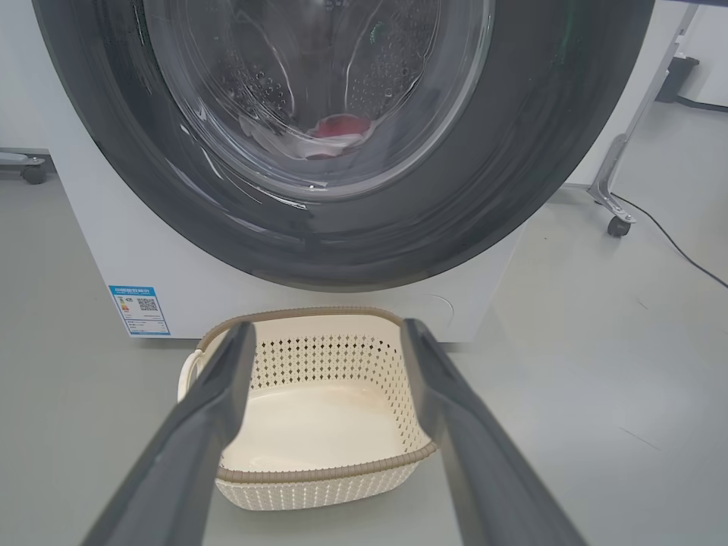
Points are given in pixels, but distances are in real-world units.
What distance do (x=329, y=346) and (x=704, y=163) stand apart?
2187 millimetres

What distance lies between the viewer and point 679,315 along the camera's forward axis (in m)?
0.87

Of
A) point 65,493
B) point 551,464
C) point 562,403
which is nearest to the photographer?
point 65,493

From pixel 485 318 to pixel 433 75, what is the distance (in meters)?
0.50

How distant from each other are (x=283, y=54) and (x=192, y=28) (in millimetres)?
95

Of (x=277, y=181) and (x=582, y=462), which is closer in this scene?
(x=277, y=181)

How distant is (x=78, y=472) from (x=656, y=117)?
10.950 feet

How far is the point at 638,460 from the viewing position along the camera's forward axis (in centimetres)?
55.7

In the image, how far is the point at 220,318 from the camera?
54.6 centimetres

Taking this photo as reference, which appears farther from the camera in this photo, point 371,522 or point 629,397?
point 629,397

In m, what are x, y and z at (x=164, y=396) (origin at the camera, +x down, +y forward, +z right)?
(0.188, 0.524, -0.299)

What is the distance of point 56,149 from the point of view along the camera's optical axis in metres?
0.37

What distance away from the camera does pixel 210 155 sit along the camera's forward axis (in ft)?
1.25

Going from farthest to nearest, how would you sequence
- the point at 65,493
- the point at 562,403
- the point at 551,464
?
the point at 562,403 > the point at 551,464 > the point at 65,493

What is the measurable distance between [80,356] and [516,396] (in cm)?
71.6

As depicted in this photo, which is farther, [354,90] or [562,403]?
[562,403]

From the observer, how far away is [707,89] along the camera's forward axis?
2930mm

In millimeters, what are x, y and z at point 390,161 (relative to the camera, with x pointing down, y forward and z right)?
(-125, 438, 29)

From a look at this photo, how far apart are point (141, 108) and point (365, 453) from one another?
0.49m

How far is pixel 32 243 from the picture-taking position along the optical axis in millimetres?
769

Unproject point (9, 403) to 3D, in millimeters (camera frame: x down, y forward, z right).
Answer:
(190, 471, -518)

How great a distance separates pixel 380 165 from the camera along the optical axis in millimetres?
440

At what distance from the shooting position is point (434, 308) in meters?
0.58
